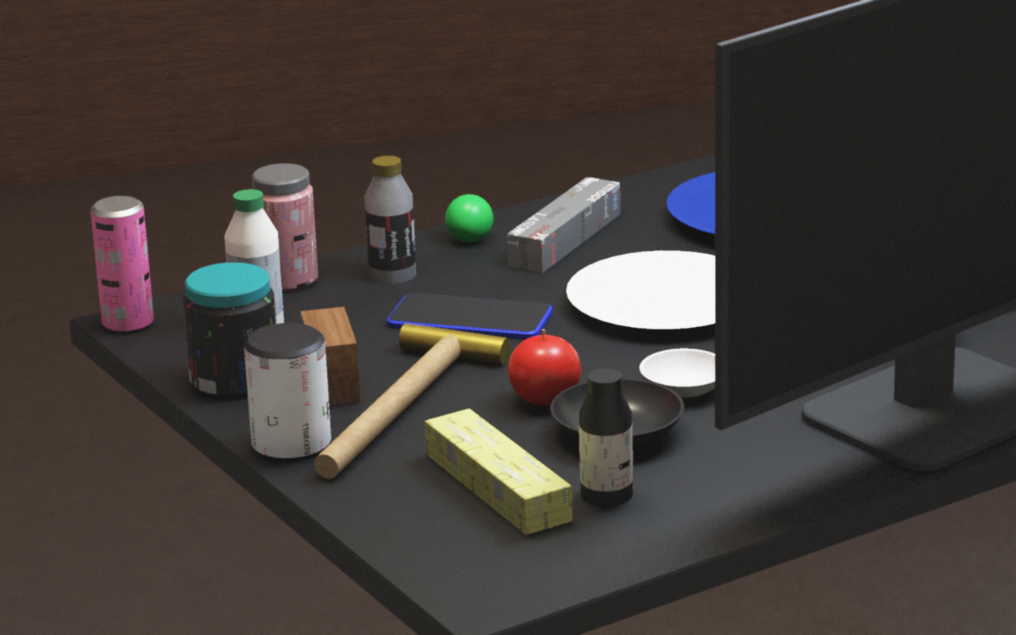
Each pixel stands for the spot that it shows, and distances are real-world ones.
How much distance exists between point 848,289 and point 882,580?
69.96 inches

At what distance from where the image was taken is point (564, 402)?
2.48 m

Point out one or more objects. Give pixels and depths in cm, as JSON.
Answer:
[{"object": "jar", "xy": [290, 221], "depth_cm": 275.9}]

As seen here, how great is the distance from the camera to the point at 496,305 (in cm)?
272.6

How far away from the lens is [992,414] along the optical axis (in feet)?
8.05

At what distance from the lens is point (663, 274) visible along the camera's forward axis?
9.156ft

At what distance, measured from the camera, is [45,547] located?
422.7 centimetres

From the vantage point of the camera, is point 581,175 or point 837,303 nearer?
point 837,303

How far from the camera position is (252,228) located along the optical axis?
265.8 centimetres

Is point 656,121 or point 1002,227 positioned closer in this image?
point 1002,227

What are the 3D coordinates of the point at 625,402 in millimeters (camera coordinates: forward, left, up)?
(2313, -103, -75)

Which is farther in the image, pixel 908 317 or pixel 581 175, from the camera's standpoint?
pixel 581 175

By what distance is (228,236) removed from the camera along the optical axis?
266.8 centimetres

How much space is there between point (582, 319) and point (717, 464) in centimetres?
35.3

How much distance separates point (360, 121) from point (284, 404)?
3522 millimetres

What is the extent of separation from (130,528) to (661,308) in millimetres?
1776

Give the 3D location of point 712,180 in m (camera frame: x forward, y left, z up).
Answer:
(3.008, -0.233, 0.156)

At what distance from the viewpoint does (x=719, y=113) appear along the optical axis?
2.18 metres
